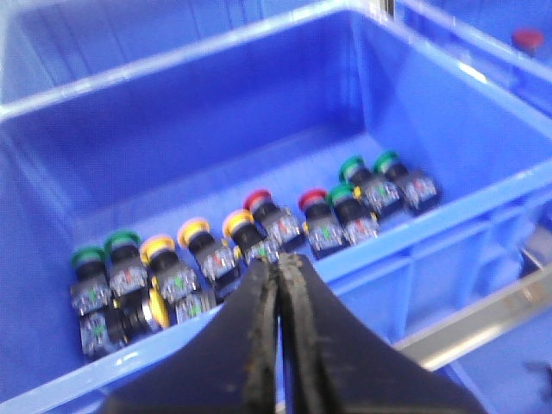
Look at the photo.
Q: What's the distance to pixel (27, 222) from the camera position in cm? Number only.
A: 39.8
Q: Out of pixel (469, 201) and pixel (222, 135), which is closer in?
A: pixel (469, 201)
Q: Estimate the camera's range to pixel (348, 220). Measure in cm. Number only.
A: 44.5
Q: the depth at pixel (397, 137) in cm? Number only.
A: 50.3
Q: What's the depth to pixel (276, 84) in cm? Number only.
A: 52.1
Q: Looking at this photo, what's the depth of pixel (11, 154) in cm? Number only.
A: 42.6
